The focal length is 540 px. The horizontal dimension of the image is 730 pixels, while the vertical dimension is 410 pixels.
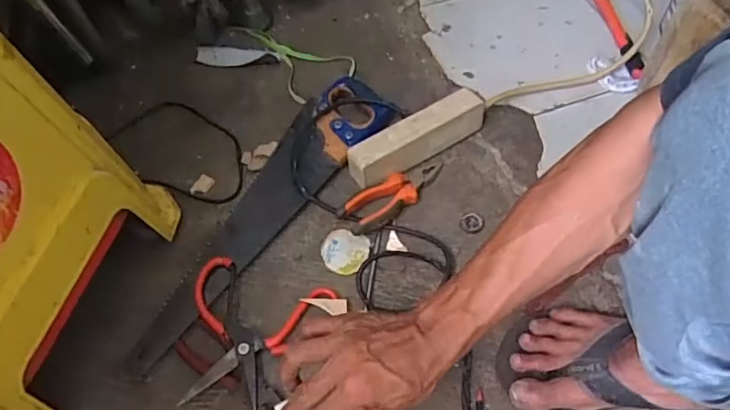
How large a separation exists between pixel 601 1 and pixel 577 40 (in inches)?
4.38

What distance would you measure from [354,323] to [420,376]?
6.8 cm

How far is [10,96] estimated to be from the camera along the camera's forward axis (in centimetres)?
45.7

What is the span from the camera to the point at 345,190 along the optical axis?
727 millimetres

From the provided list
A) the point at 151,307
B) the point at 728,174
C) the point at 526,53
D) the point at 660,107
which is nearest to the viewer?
the point at 728,174

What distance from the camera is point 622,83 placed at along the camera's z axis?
790 millimetres

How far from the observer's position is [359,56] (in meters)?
0.886

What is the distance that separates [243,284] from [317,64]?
0.391 m

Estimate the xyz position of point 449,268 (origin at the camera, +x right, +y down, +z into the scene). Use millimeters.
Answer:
(102, 77, 656)

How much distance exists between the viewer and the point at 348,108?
777 millimetres

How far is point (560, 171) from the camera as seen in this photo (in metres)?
0.419

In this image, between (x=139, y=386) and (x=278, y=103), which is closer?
(x=139, y=386)

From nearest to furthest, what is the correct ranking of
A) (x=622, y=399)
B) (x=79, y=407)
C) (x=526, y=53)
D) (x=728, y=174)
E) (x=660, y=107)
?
(x=728, y=174), (x=660, y=107), (x=622, y=399), (x=79, y=407), (x=526, y=53)

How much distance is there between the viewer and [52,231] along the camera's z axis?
50.2cm

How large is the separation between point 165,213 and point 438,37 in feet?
1.653

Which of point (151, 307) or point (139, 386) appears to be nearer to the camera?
point (139, 386)

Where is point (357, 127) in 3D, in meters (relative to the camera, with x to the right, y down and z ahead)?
(-0.011, -0.108, 0.760)

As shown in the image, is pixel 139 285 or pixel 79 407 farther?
pixel 139 285

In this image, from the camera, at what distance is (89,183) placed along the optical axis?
0.548 m

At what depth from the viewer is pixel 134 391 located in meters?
0.594

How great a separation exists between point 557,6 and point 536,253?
2.086 ft

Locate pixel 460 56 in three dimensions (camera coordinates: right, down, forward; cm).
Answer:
(15.1, -23.4, 85.4)

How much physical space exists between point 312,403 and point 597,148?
29.5 centimetres
